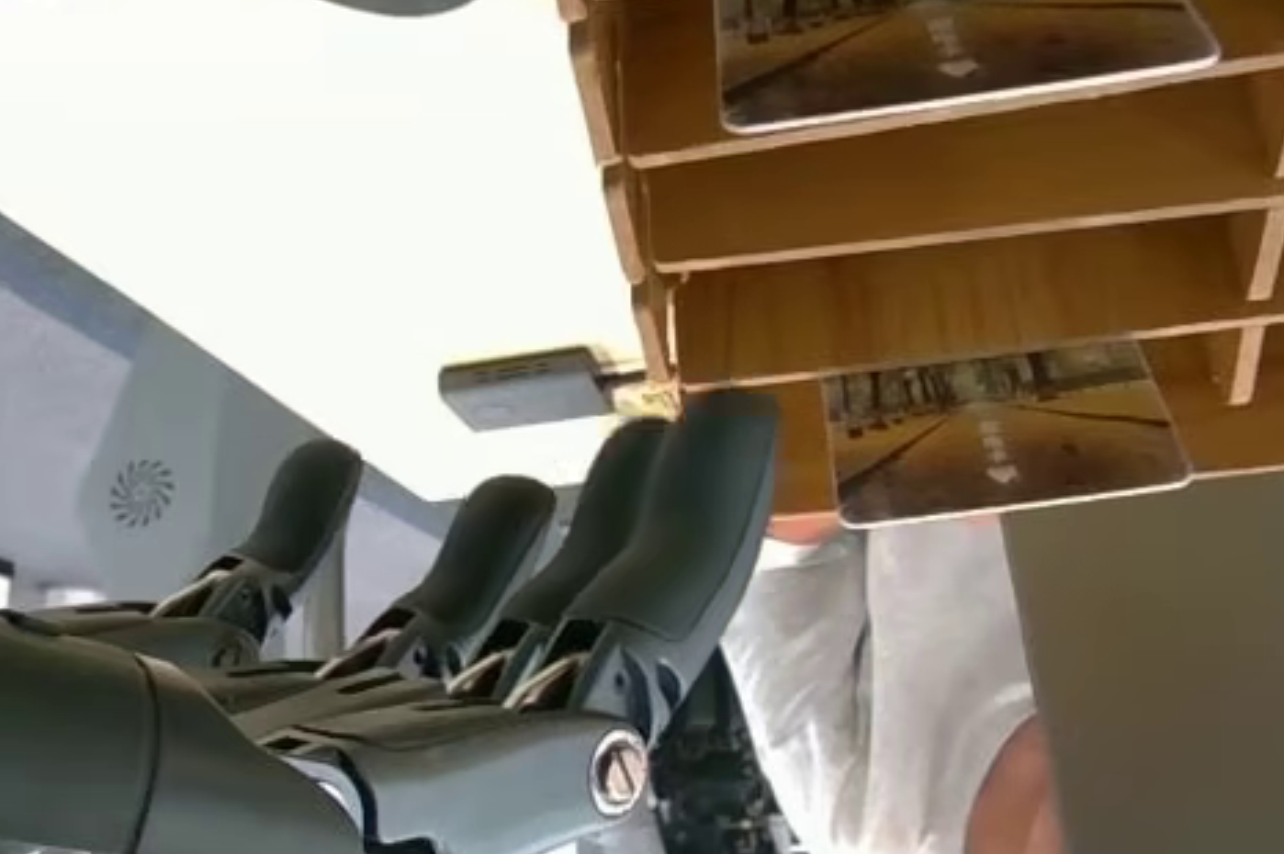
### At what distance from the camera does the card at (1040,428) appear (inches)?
Approximately 7.7 in

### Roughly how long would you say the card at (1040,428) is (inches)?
Approximately 2.1 in

